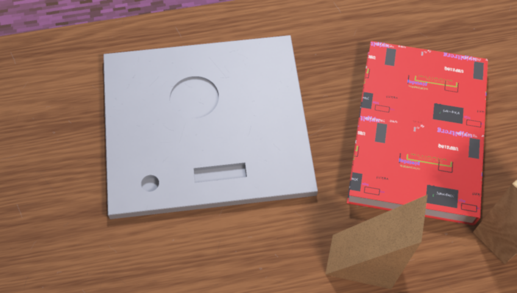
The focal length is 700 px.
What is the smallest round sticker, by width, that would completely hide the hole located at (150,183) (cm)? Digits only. 2
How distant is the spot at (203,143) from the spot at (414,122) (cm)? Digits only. 22
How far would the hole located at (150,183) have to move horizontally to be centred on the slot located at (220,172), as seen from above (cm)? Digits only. 7
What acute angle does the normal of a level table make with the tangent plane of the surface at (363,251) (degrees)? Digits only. 25
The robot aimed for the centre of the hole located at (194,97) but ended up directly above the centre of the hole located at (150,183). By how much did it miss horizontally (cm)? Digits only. 11
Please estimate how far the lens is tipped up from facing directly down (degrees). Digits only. 27
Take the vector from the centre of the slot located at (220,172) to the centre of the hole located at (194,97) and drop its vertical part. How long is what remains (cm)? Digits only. 9
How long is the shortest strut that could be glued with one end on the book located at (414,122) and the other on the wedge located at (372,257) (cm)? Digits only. 4
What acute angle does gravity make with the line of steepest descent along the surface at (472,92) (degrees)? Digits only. 90
